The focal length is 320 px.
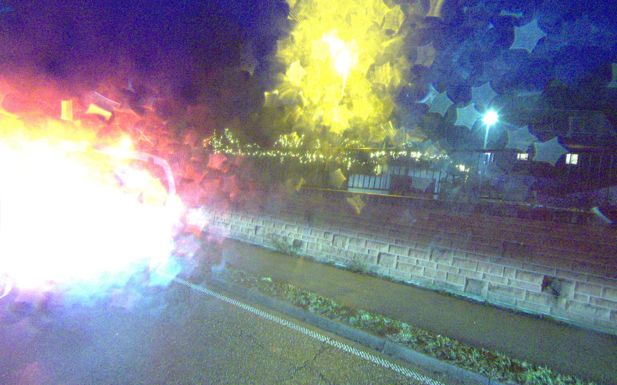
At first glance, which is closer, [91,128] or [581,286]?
[91,128]

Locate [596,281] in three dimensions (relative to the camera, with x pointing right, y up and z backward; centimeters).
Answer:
(447, -121, -495)

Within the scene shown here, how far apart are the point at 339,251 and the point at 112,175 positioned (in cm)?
487

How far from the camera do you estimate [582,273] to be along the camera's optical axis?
5.04 meters

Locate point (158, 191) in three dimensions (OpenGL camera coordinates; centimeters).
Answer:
(-208, 13, -434)

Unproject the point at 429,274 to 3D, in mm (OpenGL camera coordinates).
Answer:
(2358, -1395, -6246)

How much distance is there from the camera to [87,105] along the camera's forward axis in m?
3.52

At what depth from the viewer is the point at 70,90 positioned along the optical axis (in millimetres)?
3256

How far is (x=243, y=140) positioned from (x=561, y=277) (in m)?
19.8

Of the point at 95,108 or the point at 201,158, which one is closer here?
the point at 95,108

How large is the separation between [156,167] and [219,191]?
5295 millimetres

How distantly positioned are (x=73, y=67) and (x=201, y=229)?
7.00 metres

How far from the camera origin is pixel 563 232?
522 centimetres

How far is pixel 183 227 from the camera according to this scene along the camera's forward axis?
4.52m

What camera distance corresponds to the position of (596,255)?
196 inches

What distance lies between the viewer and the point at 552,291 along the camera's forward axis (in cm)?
520

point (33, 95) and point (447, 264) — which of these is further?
point (447, 264)

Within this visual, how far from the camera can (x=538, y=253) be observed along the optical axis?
537 centimetres

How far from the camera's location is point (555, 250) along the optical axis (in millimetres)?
5249

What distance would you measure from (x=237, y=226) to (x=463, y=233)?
581 cm

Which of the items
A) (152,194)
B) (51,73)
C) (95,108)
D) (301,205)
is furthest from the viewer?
(301,205)

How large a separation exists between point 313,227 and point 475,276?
3560 millimetres

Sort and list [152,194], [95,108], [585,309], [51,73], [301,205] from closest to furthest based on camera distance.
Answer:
[51,73] < [95,108] < [152,194] < [585,309] < [301,205]
